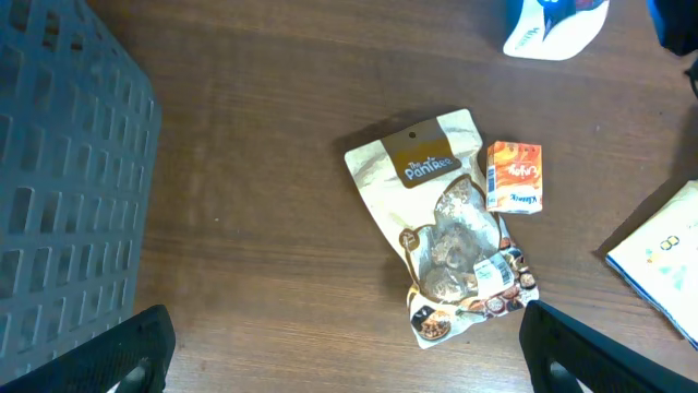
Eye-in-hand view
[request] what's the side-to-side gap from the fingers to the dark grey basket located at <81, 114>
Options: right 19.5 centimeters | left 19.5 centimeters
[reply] left 19.5 centimeters
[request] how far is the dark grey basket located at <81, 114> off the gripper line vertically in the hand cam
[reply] up 1.4 centimeters
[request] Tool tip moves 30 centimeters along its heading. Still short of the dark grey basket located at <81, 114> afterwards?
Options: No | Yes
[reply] No
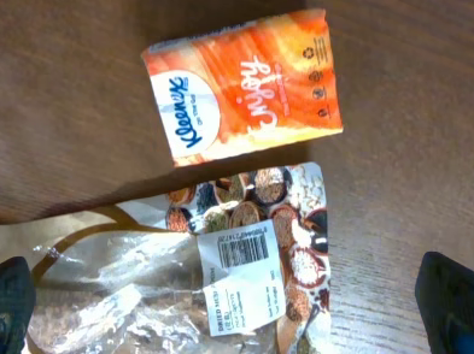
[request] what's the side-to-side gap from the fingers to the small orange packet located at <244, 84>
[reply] right 0.7 centimeters
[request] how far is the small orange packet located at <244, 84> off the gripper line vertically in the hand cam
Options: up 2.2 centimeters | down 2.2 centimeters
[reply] up 2.2 centimeters
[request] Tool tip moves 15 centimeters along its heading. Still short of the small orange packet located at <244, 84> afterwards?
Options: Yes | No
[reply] No
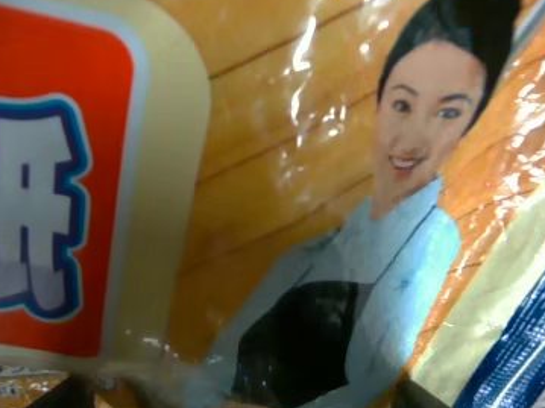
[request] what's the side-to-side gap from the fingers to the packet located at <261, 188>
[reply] right 0.4 centimeters
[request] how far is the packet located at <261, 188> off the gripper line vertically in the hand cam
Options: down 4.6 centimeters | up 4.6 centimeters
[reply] up 4.6 centimeters
